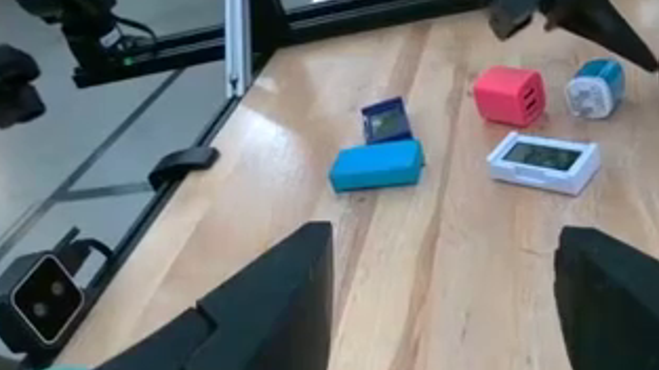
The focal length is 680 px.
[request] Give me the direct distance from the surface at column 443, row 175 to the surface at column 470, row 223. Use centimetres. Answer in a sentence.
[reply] The segment joining the surface at column 443, row 175 and the surface at column 470, row 223 has a length of 5.9 centimetres.
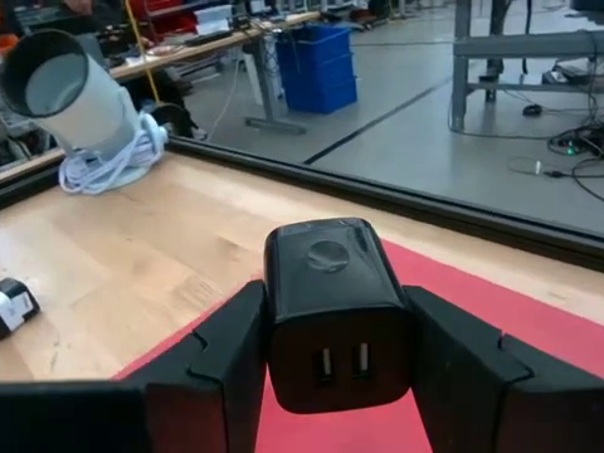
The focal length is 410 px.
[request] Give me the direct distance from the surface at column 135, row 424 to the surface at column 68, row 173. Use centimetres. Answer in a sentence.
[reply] The segment joining the surface at column 135, row 424 and the surface at column 68, row 173 has a length of 61.4 centimetres.
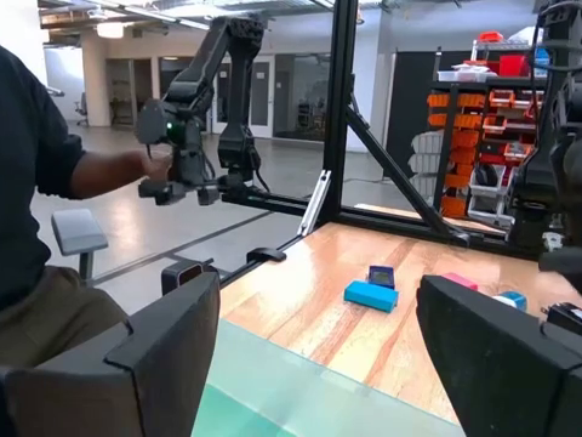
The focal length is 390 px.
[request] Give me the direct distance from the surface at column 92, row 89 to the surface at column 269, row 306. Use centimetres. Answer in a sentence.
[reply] The segment joining the surface at column 92, row 89 and the surface at column 269, row 306 has a length of 576.3 centimetres.
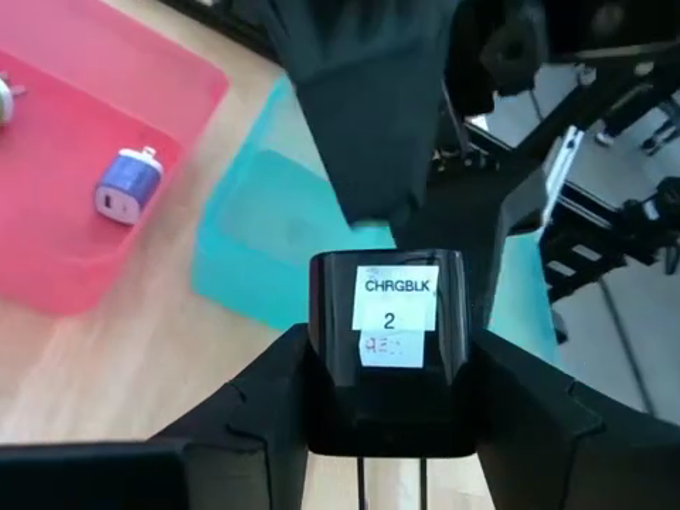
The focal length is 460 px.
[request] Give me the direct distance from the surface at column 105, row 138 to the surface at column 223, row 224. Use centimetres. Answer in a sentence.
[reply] The segment joining the surface at column 105, row 138 and the surface at column 223, row 224 has a length of 9.9 centimetres.
